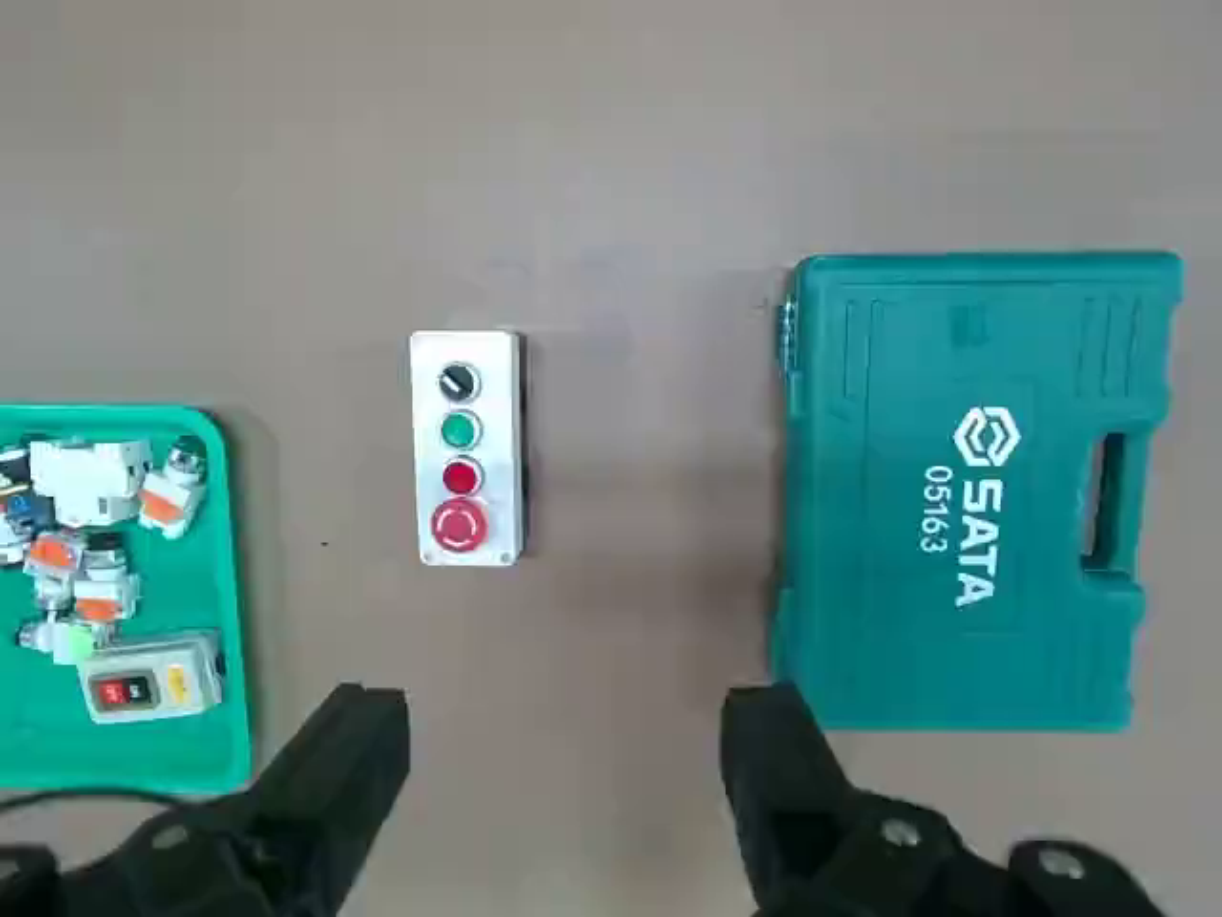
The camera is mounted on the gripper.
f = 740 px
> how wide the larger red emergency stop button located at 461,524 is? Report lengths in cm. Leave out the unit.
3.8
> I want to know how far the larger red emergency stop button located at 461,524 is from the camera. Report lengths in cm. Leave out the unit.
52.2
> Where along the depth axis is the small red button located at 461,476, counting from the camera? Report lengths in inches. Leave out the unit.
20.5
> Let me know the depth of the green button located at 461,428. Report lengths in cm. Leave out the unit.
51.5
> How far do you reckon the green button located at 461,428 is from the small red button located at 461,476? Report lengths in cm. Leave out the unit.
3.4
